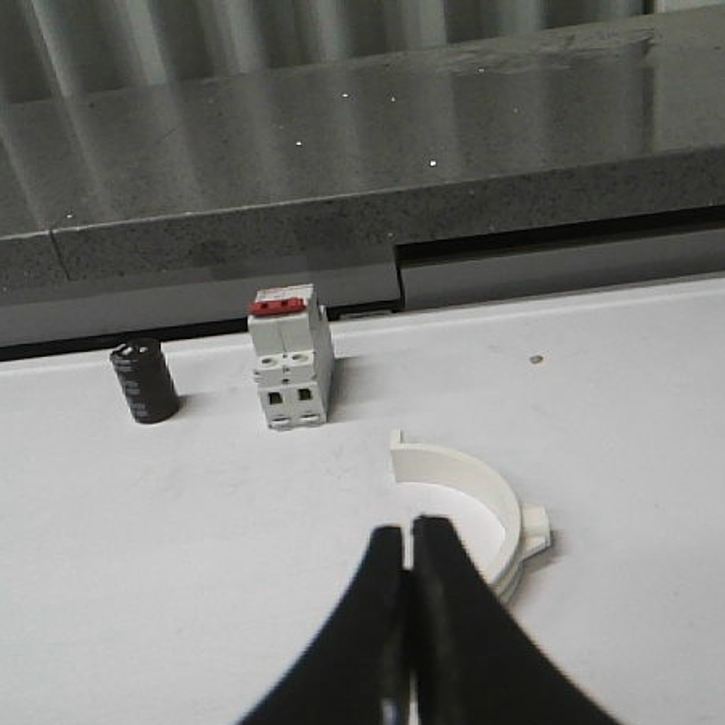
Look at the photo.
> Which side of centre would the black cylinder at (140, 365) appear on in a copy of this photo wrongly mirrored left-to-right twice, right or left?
Left.
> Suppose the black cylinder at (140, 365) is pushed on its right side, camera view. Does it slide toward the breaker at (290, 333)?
No.
